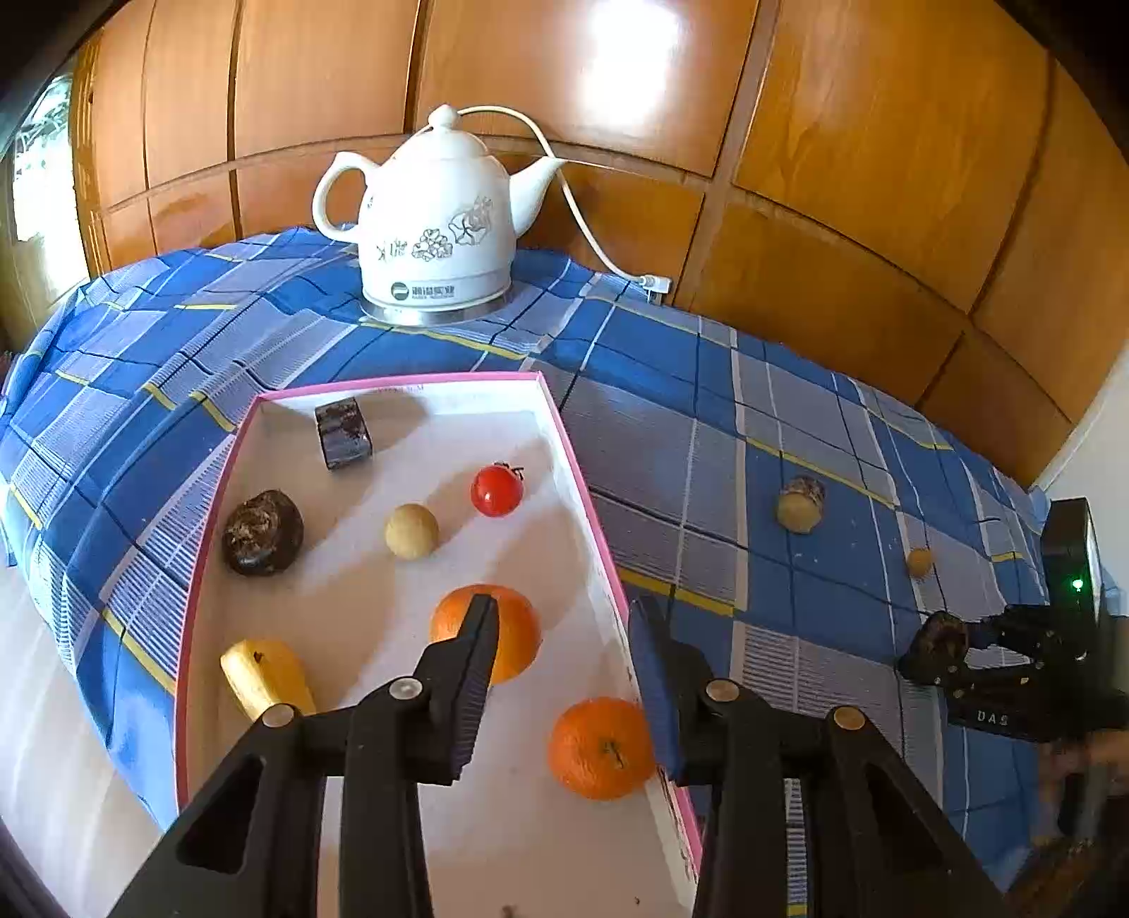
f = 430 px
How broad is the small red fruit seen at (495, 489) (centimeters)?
2.6 cm.
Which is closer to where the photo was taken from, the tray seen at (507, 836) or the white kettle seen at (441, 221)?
The tray.
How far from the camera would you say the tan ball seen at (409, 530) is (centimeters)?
18.4 cm.
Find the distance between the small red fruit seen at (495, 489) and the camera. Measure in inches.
8.2 in.
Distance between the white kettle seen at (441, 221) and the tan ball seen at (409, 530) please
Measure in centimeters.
25.1 cm.
